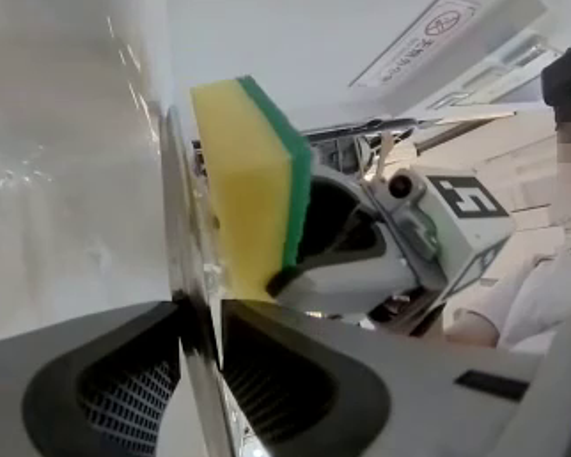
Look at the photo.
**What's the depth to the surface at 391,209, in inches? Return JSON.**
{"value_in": 8.0}

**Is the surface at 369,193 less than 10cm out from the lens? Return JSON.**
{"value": false}

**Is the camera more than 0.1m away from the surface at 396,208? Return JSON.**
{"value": true}

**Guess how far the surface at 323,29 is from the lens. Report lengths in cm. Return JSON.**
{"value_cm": 28.0}

